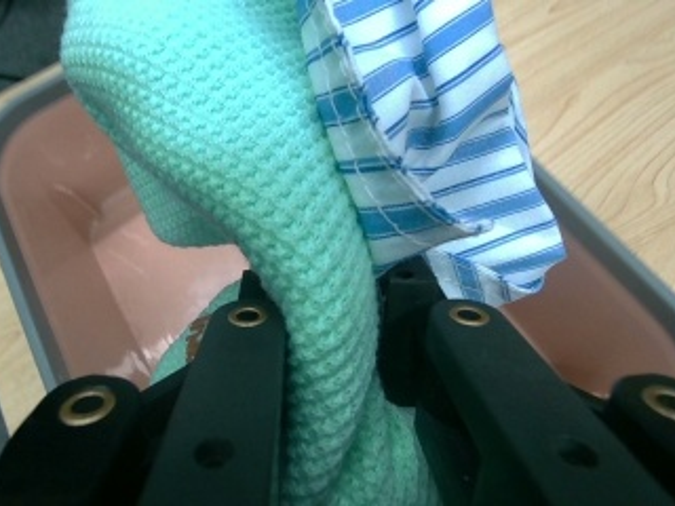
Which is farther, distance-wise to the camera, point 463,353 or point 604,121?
point 604,121

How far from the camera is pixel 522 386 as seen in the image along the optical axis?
0.206 feet

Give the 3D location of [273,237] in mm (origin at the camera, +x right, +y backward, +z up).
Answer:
(-11, -77, 3)

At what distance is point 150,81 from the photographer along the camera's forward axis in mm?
75

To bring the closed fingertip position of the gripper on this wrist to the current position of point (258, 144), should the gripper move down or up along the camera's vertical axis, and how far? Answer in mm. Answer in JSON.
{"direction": "up", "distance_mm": 20}

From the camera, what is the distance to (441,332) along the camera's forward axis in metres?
0.07

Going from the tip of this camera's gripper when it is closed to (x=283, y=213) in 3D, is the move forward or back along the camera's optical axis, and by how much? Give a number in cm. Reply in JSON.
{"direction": "back", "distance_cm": 3.5}

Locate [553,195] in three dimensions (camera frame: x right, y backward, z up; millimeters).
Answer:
(82, -182, 22)

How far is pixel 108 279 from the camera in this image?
0.26 m

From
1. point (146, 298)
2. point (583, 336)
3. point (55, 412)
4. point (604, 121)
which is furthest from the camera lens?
point (604, 121)

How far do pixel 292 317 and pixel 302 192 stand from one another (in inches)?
0.84

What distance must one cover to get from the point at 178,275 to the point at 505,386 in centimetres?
22.7

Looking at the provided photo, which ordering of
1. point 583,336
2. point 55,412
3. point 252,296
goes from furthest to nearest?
point 583,336 → point 252,296 → point 55,412

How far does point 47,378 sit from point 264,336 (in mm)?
121

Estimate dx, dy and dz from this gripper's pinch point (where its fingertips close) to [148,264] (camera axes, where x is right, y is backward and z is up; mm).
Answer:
(-112, -149, -5)

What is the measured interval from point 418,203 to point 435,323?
0.070ft

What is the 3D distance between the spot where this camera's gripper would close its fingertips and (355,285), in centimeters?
2.9

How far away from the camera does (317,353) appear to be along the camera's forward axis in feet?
0.25

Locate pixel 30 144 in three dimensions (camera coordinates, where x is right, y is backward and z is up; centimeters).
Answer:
(-15.5, -21.8, 5.5)

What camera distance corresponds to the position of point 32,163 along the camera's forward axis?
22.1 cm

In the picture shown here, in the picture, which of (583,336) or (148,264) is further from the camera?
(148,264)

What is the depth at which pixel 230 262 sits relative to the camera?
0.856 ft

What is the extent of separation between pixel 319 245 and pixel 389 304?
20mm

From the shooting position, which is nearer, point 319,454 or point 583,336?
point 319,454

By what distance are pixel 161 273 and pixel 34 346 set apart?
4.14 inches

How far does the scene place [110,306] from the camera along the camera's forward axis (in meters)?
0.24

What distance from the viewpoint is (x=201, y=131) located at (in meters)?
0.07
